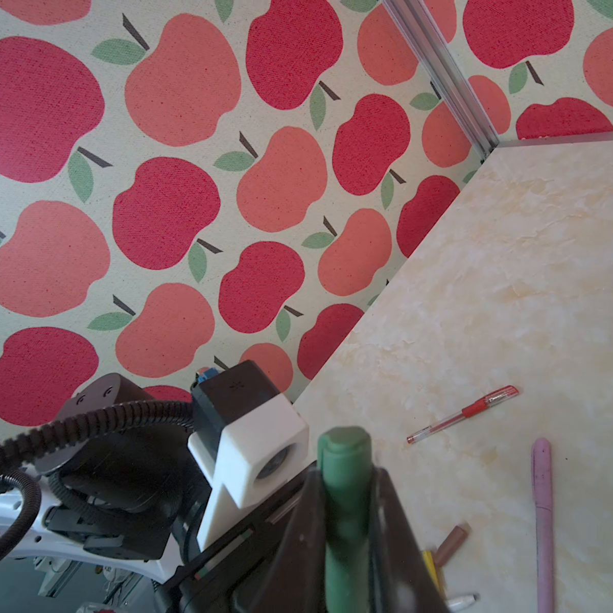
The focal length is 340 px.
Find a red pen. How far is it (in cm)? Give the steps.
Location: (510, 390)
Edge pixels: (406, 440), (516, 388)
Size in pixels = sqrt((516 - 406)^2 + (440 - 388)^2) = 122 px
True size: about 15.1 cm
Depth = focal length * true size / size in pixels = 340 * 15.1 / 122 = 42.1 cm
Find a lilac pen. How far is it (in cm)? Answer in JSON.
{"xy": [540, 450], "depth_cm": 33.0}
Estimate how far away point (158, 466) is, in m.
0.204
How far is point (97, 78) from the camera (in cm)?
49.9
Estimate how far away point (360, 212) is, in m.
0.708
